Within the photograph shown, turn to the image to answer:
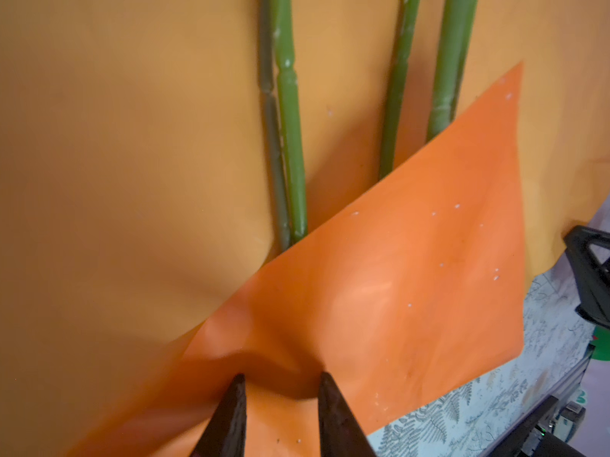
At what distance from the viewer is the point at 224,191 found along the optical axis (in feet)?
0.24

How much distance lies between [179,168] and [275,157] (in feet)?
0.09

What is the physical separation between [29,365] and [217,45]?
0.09 m

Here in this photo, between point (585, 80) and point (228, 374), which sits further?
point (585, 80)

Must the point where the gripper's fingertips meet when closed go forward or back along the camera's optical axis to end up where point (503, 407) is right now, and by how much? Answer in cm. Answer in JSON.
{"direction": "forward", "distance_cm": 20.8}

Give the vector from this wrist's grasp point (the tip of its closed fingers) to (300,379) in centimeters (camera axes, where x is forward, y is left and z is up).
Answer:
(0.9, -0.7, -0.2)

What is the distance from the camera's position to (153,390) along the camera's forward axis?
0.07 meters

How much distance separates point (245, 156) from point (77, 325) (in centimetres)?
6.0

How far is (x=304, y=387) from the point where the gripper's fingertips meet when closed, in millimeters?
16

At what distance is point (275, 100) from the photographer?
0.07 meters

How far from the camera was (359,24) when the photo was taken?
0.263 ft

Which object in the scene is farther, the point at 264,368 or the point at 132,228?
the point at 264,368

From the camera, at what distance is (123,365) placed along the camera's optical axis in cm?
6.7

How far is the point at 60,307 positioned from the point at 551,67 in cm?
21.7

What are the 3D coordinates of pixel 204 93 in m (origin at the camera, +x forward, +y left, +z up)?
(0.063, 0.025, 0.031)

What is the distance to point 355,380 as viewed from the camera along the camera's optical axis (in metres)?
0.12

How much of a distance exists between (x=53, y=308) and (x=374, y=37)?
11.3 cm

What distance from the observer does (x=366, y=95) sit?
0.09 m

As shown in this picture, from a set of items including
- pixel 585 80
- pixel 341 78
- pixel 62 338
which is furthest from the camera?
pixel 585 80

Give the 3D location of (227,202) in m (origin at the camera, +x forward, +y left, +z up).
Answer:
(0.073, 0.023, 0.007)

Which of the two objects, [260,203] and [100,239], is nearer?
[100,239]

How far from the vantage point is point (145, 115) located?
0.06m

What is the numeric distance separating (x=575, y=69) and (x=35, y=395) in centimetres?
26.4

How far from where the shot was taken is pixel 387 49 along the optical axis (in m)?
0.09

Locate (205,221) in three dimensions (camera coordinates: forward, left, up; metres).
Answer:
(0.071, 0.029, 0.002)

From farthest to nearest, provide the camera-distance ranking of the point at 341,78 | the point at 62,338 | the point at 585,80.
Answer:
the point at 585,80, the point at 341,78, the point at 62,338

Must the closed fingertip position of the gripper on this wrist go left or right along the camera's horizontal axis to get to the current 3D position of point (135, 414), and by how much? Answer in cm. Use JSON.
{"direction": "left", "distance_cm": 4.3}
